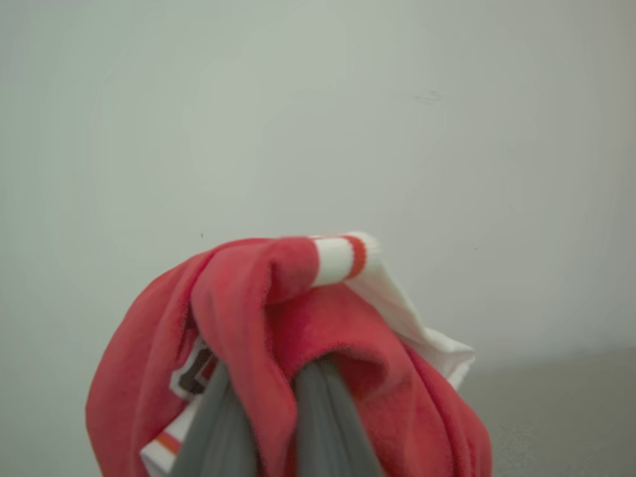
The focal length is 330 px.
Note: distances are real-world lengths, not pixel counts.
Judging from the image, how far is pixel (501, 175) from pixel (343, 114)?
Roughly 0.343 m in a straight line.
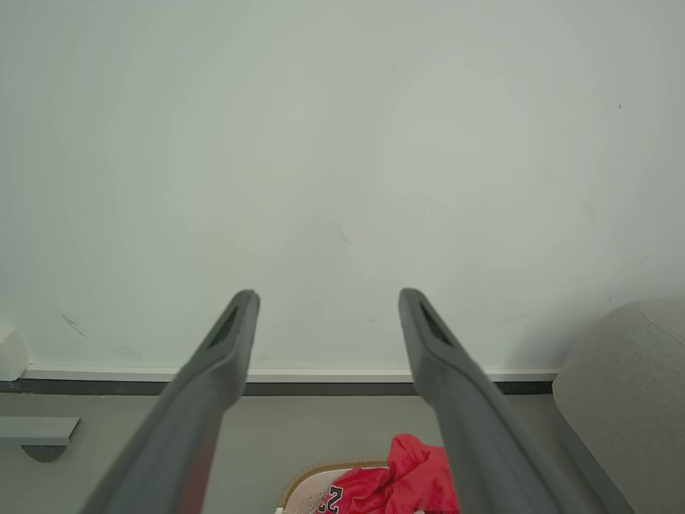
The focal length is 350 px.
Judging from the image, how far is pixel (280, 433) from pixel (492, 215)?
Roughly 0.553 m in a straight line.
